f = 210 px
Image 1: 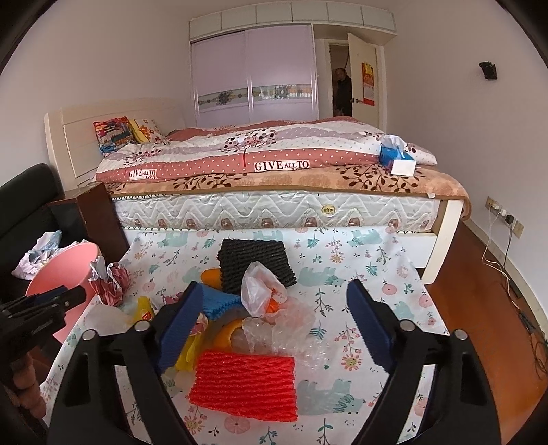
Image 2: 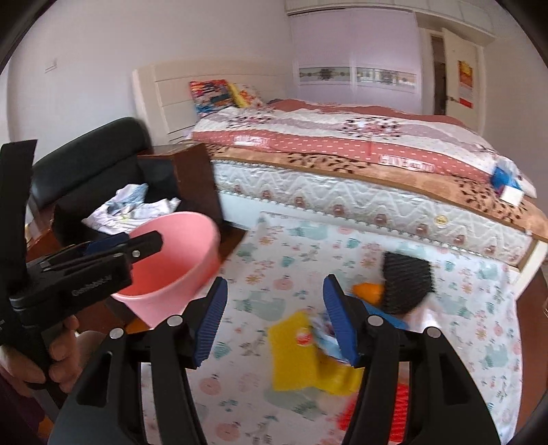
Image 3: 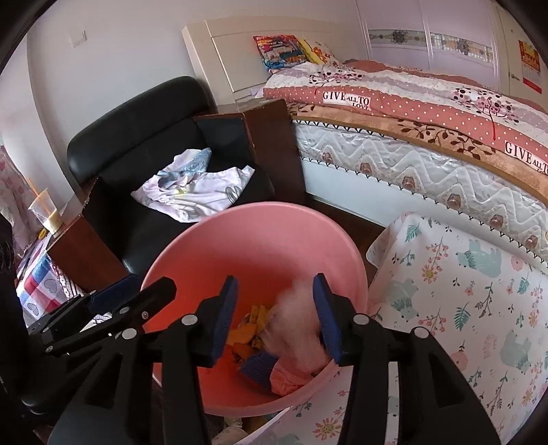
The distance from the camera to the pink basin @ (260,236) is two hundred seventy-one millimetres.
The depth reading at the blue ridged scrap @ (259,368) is two hundred thirty-two millimetres.
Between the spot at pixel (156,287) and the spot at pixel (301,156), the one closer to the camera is the spot at pixel (156,287).
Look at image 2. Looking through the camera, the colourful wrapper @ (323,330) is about one hundred eighty-one millimetres away.
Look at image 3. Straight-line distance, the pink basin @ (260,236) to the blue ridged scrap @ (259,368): one hundred eighty millimetres.
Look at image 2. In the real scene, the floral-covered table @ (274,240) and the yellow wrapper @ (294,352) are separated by two hundred twelve millimetres, point to point.
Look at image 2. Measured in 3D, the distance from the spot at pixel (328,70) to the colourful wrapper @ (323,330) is three thousand one hundred four millimetres.
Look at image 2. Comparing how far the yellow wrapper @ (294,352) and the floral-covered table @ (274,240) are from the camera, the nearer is the yellow wrapper.
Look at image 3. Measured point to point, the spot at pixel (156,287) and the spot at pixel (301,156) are seven hundred ninety millimetres apart.
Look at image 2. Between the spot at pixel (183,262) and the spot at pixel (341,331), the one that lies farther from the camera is the spot at pixel (183,262).
